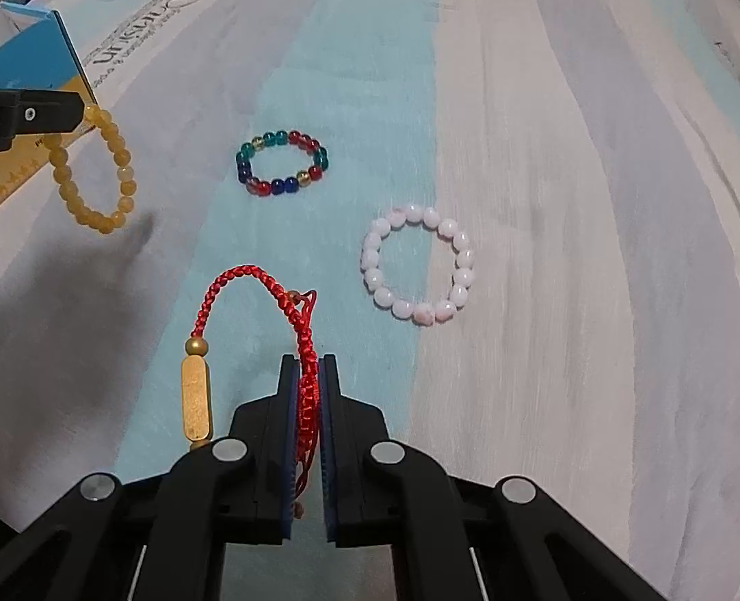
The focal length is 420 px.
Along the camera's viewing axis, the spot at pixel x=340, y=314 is 237 mm out.
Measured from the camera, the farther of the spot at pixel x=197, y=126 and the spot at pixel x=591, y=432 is the spot at pixel x=197, y=126.
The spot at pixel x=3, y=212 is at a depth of 246 mm.
